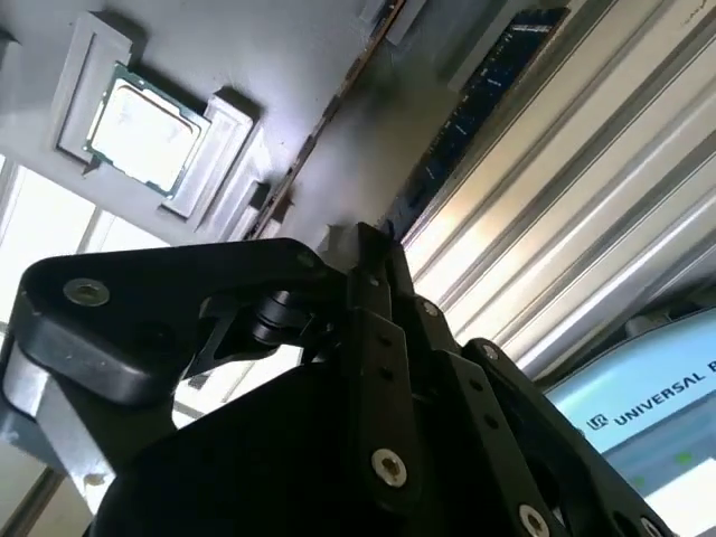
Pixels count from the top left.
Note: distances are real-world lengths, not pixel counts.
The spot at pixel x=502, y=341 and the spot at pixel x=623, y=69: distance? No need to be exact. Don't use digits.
one hundred thirty-seven millimetres
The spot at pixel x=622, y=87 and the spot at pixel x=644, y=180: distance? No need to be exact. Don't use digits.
forty-four millimetres
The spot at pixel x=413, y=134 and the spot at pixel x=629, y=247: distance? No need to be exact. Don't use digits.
one hundred twenty-one millimetres
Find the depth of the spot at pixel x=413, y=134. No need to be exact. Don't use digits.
one hundred seventy-six millimetres
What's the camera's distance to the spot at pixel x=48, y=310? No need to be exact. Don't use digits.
sixty-five millimetres
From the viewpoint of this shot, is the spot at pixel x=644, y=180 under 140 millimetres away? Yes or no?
no
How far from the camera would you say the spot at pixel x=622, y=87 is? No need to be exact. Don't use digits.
one hundred seventy-five millimetres
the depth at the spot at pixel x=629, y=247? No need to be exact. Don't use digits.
two hundred ten millimetres
